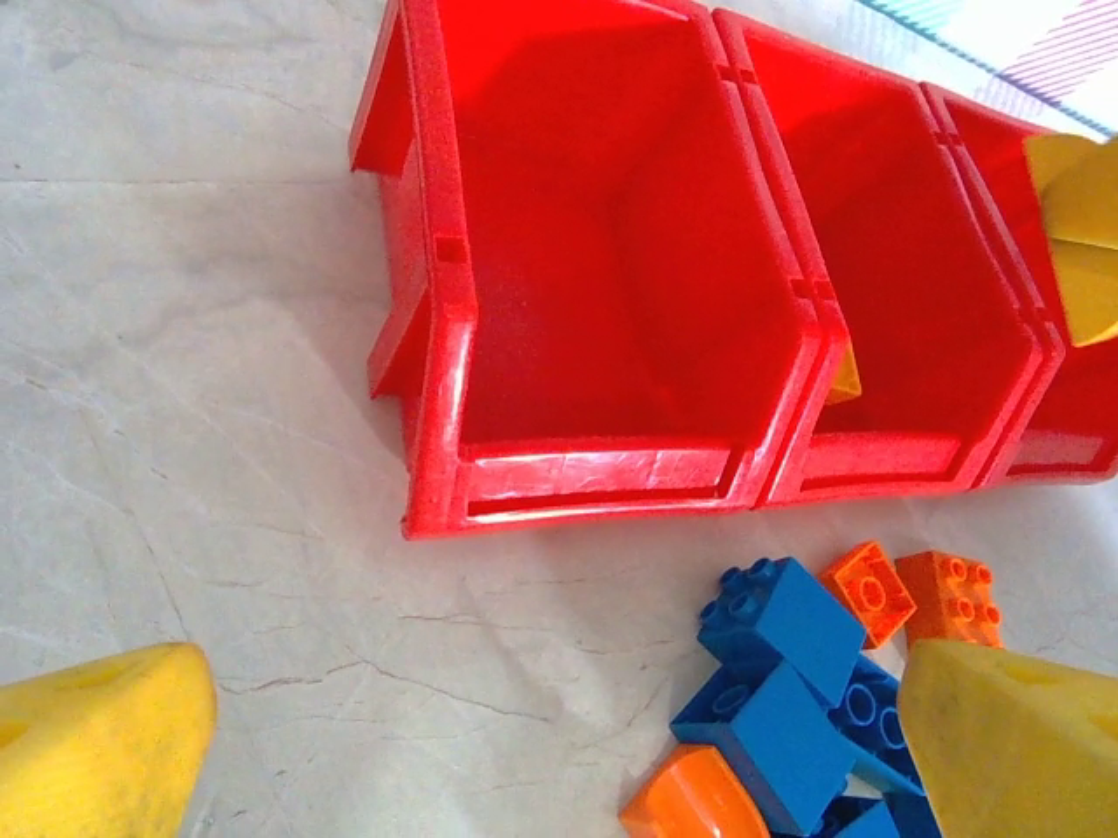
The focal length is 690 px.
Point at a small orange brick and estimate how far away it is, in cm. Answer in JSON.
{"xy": [863, 580], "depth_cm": 26.7}
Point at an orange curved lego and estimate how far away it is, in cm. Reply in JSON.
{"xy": [692, 798], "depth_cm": 20.4}
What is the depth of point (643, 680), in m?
0.225
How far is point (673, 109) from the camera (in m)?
0.261
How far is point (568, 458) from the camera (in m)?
0.192
